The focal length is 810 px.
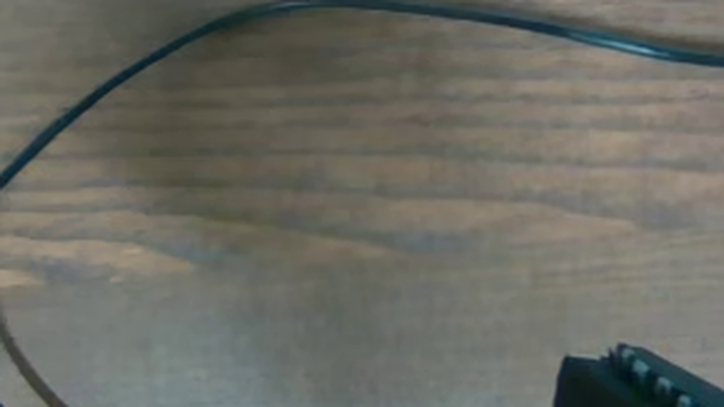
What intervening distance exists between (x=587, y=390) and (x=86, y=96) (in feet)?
0.86

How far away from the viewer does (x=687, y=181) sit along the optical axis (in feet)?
1.06

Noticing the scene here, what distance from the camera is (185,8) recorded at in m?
0.33

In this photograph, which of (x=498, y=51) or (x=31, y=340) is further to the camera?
(x=498, y=51)

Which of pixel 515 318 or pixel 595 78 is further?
pixel 595 78

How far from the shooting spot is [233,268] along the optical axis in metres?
0.30

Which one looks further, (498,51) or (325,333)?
(498,51)

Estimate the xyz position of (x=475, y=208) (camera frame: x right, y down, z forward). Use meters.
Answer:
(0.040, 0.001, 0.315)

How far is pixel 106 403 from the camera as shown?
292 millimetres

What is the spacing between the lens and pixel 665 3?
0.34 metres

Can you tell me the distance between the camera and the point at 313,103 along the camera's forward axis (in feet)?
1.05

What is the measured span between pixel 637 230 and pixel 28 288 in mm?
225

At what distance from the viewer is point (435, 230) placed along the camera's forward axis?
31.3 cm

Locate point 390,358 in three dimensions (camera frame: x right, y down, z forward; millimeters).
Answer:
(8, 54, 302)

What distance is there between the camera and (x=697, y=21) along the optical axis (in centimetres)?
33.6

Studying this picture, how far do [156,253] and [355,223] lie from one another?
0.08 m

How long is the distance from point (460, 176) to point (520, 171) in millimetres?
22

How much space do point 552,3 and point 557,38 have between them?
0.01 meters

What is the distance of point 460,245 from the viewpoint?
12.29 inches

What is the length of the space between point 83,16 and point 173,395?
158mm

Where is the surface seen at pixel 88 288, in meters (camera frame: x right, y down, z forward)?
(-0.103, 0.033, 0.300)
